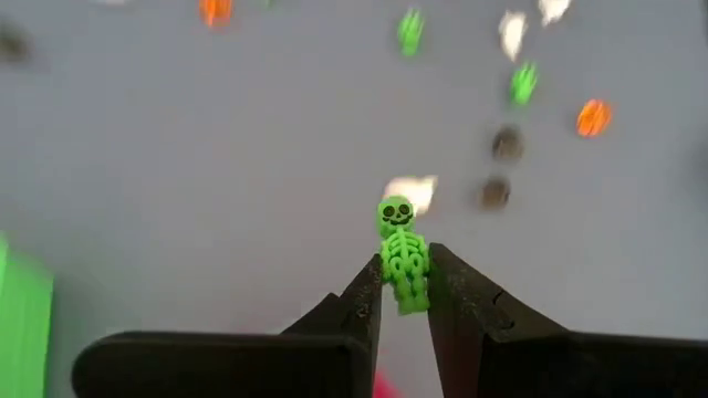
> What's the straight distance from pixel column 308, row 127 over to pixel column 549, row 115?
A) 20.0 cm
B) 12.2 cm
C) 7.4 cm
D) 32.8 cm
A) 20.0 cm
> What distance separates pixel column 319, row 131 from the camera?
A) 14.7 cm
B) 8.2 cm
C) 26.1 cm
C) 26.1 cm
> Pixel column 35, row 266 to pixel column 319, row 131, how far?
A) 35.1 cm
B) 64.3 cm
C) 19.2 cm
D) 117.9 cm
C) 19.2 cm
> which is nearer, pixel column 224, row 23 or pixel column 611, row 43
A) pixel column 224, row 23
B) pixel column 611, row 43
A) pixel column 224, row 23
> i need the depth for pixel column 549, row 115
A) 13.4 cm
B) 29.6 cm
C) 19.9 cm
B) 29.6 cm
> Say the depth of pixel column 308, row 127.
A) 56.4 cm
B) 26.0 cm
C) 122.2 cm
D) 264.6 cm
B) 26.0 cm
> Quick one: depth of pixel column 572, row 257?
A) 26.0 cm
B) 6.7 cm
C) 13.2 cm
A) 26.0 cm
